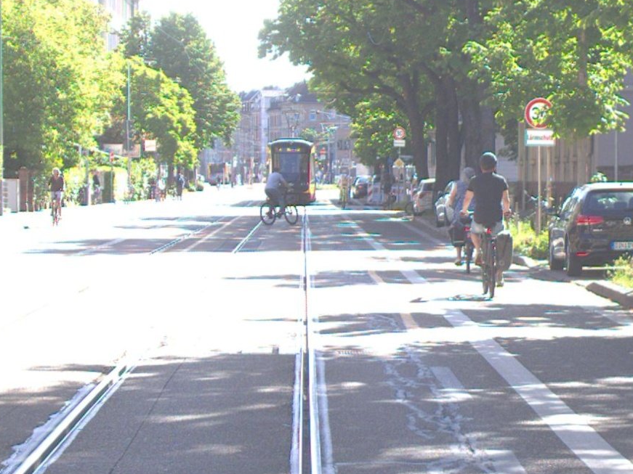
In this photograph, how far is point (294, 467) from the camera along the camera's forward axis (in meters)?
12.5

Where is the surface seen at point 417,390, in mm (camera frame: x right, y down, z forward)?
(693, 1045, 17071)

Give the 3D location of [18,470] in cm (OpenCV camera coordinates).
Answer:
(-149, 117, 1249)

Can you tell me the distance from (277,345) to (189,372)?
2921 mm

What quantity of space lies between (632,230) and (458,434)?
24.3 meters

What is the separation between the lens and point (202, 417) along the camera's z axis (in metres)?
15.1

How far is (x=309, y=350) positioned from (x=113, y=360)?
5.93 feet

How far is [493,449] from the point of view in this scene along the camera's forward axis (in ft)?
45.0

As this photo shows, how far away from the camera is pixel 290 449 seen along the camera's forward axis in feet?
43.9

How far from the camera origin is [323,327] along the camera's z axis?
2450 centimetres

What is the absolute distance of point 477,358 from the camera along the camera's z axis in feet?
66.0

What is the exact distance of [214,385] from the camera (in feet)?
56.9

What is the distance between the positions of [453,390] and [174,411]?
2.93 m

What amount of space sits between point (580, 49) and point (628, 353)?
1003 inches

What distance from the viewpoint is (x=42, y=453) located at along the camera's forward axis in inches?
533

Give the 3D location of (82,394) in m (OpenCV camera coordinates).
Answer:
(-1.56, 1.05, 16.67)

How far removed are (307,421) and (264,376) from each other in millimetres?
3190

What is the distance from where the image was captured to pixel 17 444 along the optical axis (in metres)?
13.7
